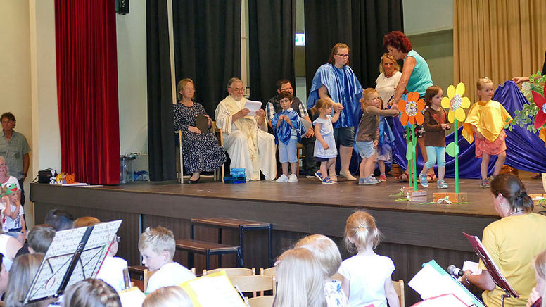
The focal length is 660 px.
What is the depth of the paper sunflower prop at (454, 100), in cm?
491.8
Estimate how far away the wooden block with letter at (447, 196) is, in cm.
475.4
